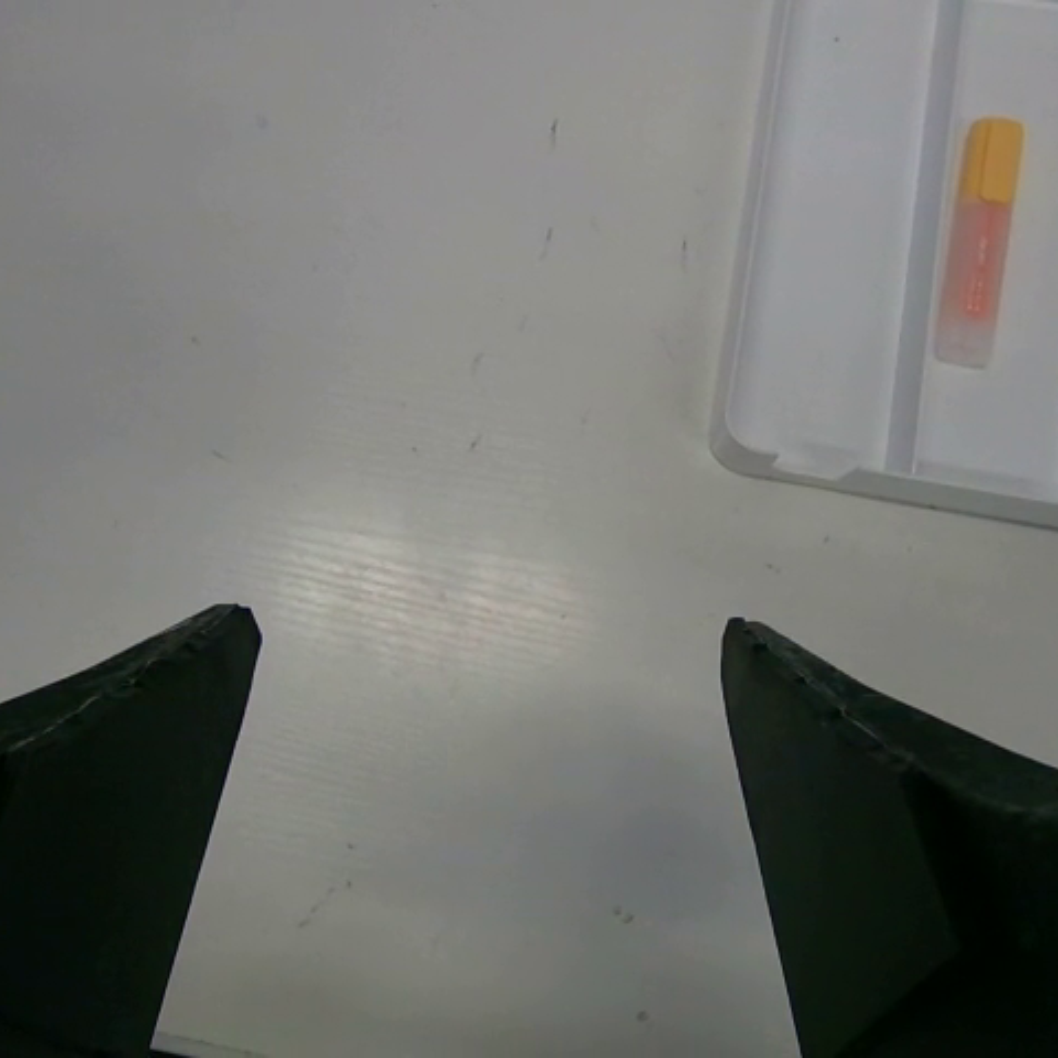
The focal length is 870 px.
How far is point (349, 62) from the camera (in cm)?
42.6
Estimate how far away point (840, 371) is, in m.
0.391
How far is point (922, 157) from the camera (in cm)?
40.6
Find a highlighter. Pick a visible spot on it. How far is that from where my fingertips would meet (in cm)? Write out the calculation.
Where the fingertips would meet: at (482, 634), depth ~ 14.9 cm
Highlighter: at (975, 263), depth ~ 39.1 cm
Forward = object depth - fingertip depth = 39.1 - 14.9 = 24.2 cm
Right of the fingertips ~ 21.4 cm
Down from the fingertips ~ -14.1 cm
Total distance = sqrt(forward**2 + right**2 + down**2) = sqrt(24.2**2 + 21.4**2 + (-14.1)**2) = 35.2 cm
